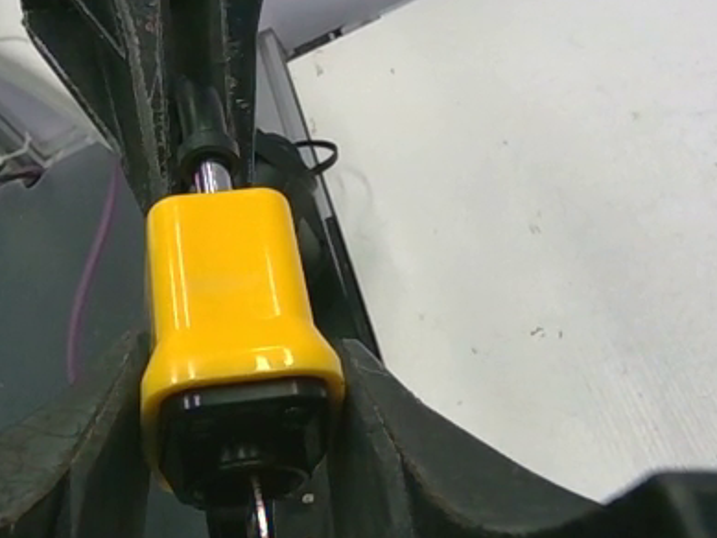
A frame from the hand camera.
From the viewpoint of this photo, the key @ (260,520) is 4.6 inches away.
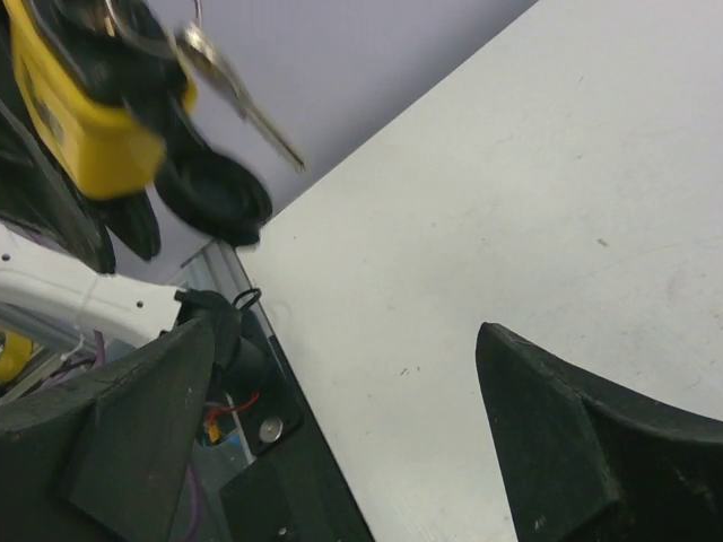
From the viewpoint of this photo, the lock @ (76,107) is 3.9 inches away.
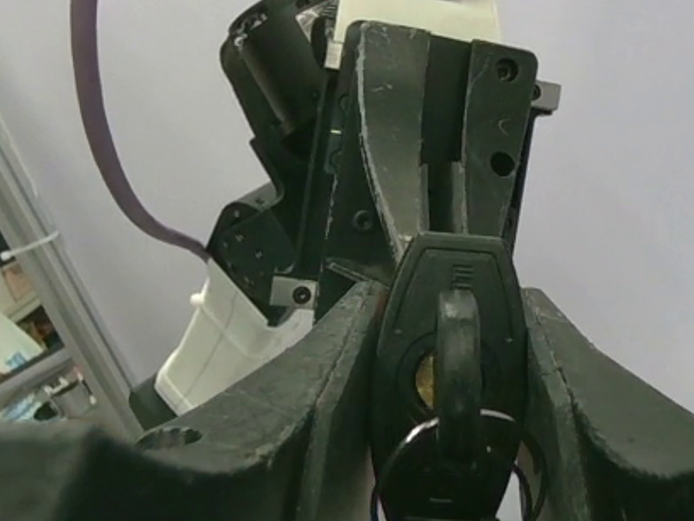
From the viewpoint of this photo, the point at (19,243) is 27.8 inches away.
